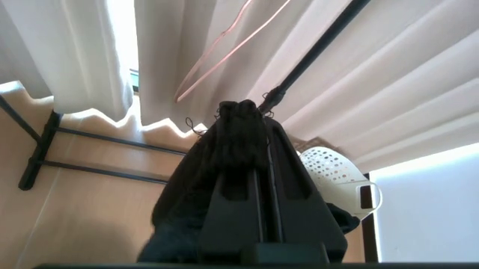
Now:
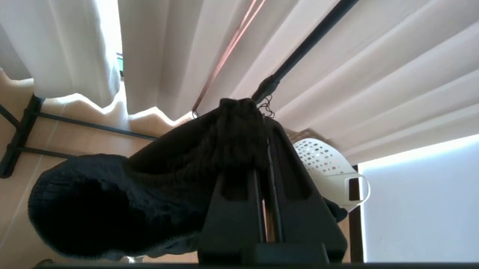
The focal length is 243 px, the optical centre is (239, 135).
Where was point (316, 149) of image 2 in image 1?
[326, 157]
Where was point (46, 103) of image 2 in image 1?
[64, 119]
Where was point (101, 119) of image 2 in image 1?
[115, 132]
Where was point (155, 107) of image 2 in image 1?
[167, 118]
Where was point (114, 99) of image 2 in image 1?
[127, 112]
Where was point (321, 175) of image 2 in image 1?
[332, 183]
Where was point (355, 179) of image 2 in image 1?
[367, 187]
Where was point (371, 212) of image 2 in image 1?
[385, 221]
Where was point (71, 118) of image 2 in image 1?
[87, 132]
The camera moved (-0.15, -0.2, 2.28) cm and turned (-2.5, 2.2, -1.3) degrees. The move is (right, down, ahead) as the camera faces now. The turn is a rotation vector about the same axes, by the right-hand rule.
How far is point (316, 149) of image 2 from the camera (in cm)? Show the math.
Same point in image 1: (326, 157)
Lens distortion: small
Without the rotation = (326, 157) rotated by (2.5, -2.2, 1.3) degrees = (315, 148)
Parallax in x = 315 - 316 = -1 px, too small to triangulate
Estimated depth ≈ 126.4 cm
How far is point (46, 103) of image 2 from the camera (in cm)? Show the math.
Same point in image 1: (64, 119)
Lens distortion: small
Without the rotation = (64, 119) rotated by (2.5, -2.2, 1.3) degrees = (49, 103)
Parallax in x = 49 - 46 = 3 px, too small to triangulate
Estimated depth ≈ 109.2 cm
